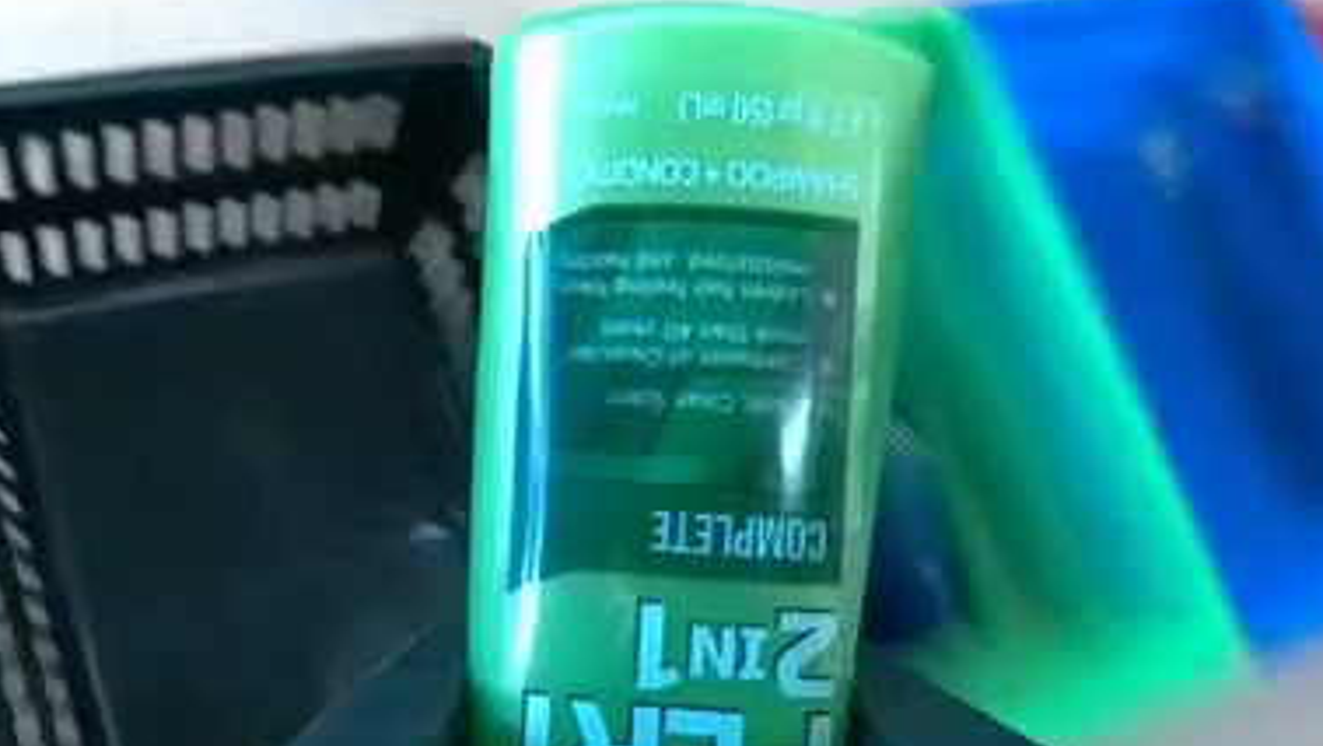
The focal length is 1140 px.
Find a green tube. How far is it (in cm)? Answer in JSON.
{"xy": [705, 124], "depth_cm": 7.9}
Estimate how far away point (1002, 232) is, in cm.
24.3
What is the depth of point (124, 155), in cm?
19.7
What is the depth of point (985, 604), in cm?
25.8
